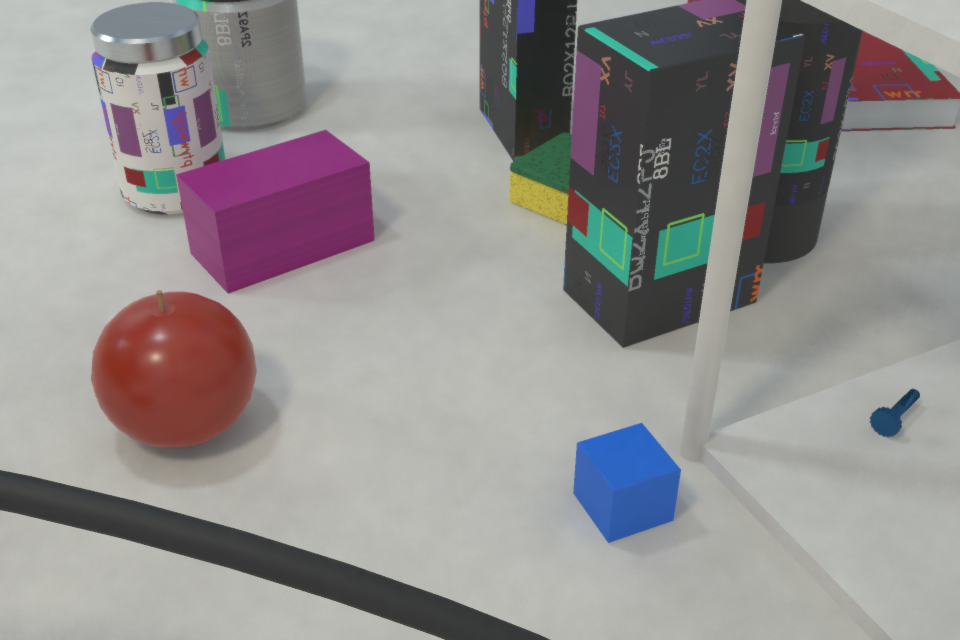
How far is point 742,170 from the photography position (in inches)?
17.09

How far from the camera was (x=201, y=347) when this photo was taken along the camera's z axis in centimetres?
49.8

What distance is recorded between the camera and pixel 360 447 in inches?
21.06

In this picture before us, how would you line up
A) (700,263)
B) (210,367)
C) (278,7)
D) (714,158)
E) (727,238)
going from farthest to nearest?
(278,7) → (700,263) → (714,158) → (210,367) → (727,238)

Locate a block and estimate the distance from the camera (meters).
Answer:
(277, 209), 0.631 meters

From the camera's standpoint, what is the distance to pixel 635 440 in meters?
0.490

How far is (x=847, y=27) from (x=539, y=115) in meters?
0.227

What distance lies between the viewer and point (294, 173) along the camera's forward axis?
0.642m

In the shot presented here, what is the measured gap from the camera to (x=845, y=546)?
18.55 inches

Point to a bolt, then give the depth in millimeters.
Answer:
(892, 417), 518 millimeters

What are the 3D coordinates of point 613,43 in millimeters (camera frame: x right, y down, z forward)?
(64, -132, 528)

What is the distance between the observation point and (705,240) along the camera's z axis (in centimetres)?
58.3

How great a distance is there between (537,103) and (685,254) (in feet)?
0.687

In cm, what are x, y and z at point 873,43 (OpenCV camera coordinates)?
(31.3, -22.0, 87.8)

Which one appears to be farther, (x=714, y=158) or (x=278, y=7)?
(x=278, y=7)

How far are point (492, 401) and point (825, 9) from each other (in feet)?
0.865

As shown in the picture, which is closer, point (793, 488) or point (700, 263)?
point (793, 488)

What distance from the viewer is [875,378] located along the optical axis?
0.563 meters

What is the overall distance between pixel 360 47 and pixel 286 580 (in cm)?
71.2
